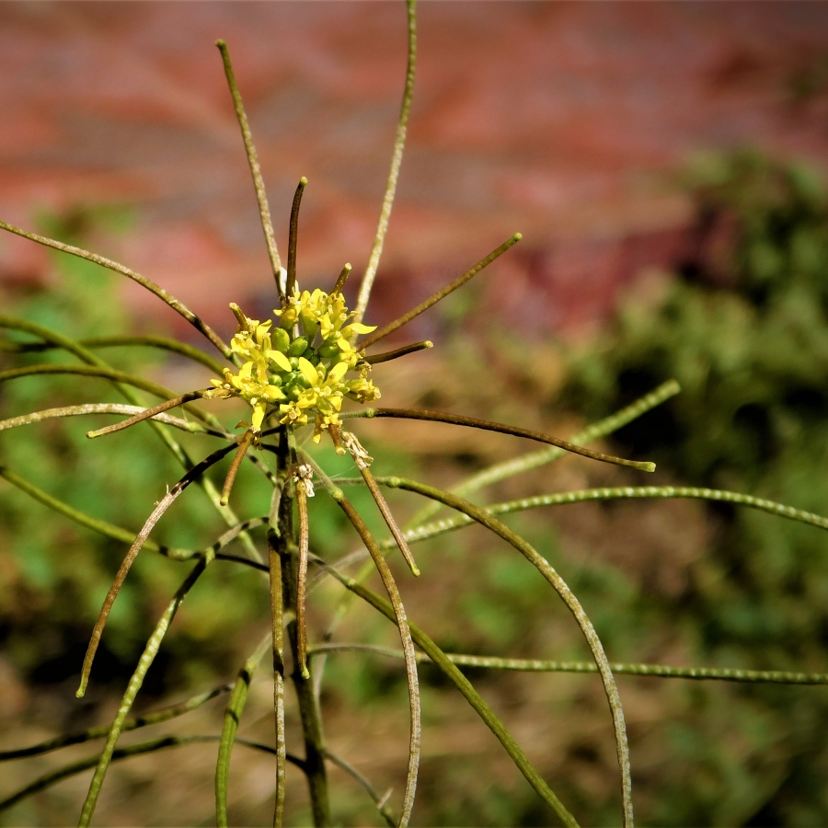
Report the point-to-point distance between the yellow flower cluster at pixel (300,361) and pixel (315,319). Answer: The distance is about 0.005m.
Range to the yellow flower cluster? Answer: 0.104m or so.
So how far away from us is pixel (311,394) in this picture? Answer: 0.104m from the camera.
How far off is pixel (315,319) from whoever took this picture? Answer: Approximately 0.106m.
